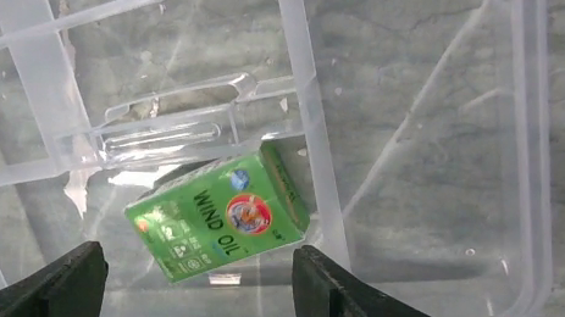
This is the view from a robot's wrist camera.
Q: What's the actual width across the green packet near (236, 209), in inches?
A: Around 1.3 in
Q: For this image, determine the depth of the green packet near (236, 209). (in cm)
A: Around 15.8 cm
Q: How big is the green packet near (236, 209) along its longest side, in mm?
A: Around 57 mm
